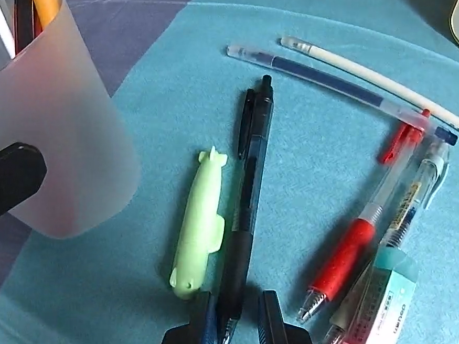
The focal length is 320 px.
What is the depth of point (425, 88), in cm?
17.2
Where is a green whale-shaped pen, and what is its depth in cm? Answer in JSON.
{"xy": [200, 226], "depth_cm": 13.3}
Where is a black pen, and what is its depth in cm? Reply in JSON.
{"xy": [247, 200], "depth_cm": 14.1}
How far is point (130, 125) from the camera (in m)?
0.168
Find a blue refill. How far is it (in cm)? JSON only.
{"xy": [320, 79], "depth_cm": 16.5}
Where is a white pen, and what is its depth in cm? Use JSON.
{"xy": [404, 92], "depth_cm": 16.6}
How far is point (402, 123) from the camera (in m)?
0.157
